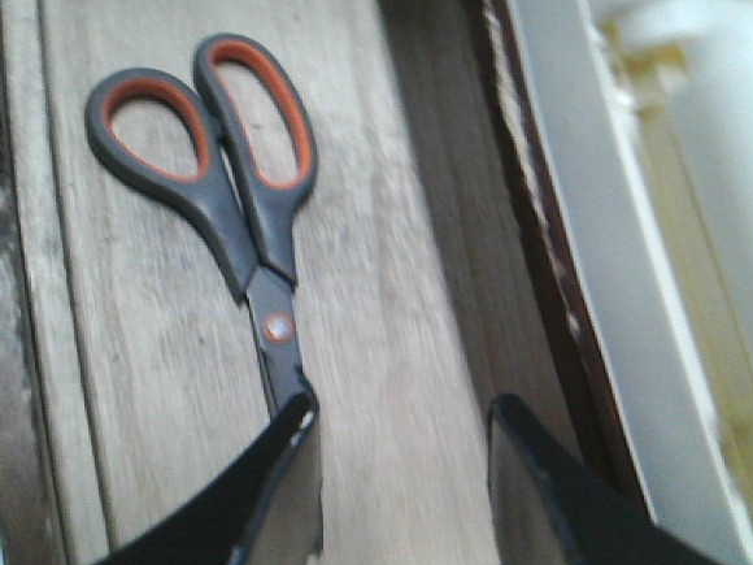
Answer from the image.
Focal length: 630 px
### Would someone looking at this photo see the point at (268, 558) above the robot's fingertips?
no

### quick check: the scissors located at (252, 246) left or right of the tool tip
left

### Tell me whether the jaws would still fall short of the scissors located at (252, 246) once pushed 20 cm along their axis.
no

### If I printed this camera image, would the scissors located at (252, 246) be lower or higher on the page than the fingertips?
higher

